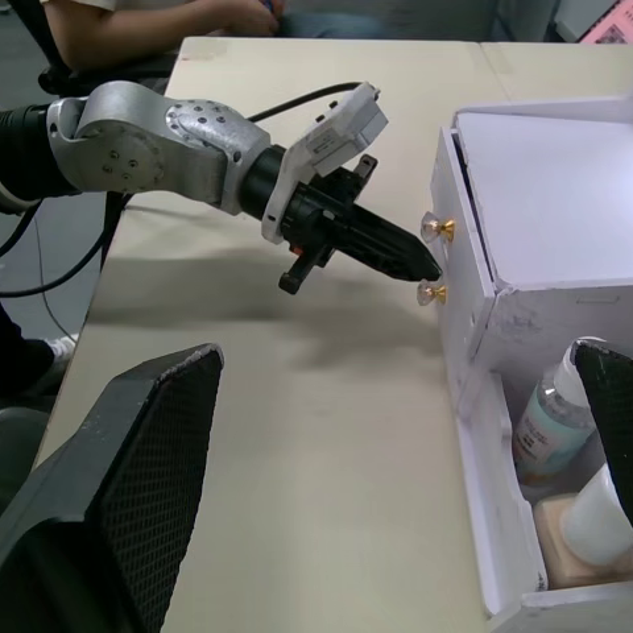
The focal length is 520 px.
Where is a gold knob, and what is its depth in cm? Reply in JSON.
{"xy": [434, 227], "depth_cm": 29.8}
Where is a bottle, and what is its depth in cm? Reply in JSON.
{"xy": [554, 427], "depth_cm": 22.0}
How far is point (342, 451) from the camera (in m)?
0.285
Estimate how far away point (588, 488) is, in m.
0.191
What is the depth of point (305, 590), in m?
0.239
